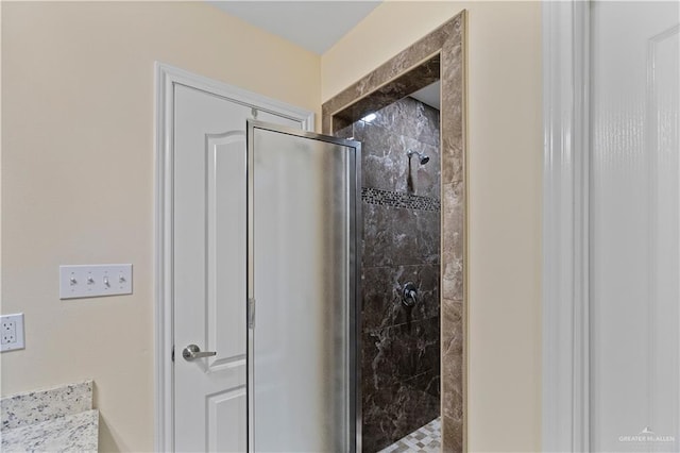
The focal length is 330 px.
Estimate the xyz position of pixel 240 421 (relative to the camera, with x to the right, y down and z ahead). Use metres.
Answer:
(-0.49, 0.95, 1.59)

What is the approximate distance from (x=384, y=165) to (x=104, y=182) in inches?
61.8

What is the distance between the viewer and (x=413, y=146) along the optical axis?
2473 millimetres

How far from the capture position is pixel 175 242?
1437mm

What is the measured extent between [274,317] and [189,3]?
1.48 meters

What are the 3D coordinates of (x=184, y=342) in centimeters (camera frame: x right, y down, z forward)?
(-69, 52, 145)

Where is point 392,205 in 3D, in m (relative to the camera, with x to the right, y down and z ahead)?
(0.37, -0.14, 2.28)

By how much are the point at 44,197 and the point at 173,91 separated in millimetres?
651

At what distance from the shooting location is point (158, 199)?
139 centimetres

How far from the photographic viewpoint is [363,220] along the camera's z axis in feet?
6.86

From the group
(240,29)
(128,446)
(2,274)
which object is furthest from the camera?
(240,29)

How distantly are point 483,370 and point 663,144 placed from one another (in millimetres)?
777

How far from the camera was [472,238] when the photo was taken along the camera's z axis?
3.59ft

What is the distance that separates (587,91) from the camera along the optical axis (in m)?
0.89

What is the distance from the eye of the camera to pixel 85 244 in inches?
48.9

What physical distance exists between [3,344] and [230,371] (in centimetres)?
83

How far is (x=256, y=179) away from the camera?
1.27 m

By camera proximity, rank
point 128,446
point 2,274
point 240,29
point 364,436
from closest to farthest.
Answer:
point 2,274 < point 128,446 < point 240,29 < point 364,436

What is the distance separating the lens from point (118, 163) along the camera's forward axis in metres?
1.32

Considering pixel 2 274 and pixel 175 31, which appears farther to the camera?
pixel 175 31

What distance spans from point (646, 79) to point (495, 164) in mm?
387

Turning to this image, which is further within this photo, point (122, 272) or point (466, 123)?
point (122, 272)
